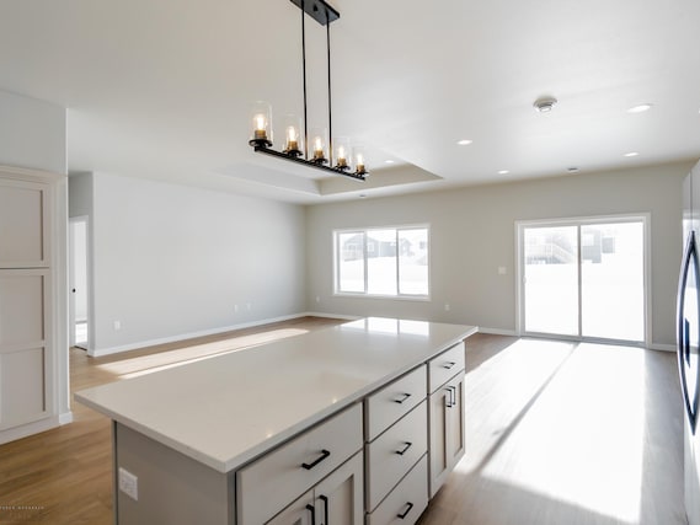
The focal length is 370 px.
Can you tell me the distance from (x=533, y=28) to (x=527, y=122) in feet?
5.01

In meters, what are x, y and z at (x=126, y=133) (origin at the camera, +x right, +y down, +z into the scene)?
(-2.18, -1.26, 3.74)

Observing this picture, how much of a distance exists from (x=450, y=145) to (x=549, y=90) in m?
1.41

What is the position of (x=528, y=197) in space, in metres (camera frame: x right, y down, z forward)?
(2.90, -1.06, 5.95)

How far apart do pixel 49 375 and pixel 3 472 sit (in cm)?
75

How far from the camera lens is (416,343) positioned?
201 cm

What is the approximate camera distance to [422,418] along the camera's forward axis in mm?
1845

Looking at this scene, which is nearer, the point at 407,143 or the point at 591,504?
the point at 591,504

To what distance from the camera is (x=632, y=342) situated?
207 inches

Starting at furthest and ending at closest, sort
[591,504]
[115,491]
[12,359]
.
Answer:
[12,359], [591,504], [115,491]

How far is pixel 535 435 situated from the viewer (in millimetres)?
2767

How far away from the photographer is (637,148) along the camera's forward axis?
4.20m

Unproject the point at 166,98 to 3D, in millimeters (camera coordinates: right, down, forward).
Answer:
(-1430, -1281, 2986)

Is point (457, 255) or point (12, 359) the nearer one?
point (12, 359)

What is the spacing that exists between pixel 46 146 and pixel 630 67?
14.2 feet

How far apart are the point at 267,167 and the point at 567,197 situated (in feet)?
15.4

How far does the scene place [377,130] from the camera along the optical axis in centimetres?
364

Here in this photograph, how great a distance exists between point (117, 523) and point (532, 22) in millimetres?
2911

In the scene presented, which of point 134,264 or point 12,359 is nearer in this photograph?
point 12,359

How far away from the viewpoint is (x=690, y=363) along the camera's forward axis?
152 cm

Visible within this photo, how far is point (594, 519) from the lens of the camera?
6.21 ft

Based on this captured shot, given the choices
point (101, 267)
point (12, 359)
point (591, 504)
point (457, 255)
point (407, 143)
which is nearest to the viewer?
point (591, 504)

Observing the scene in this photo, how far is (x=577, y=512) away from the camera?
6.40 feet
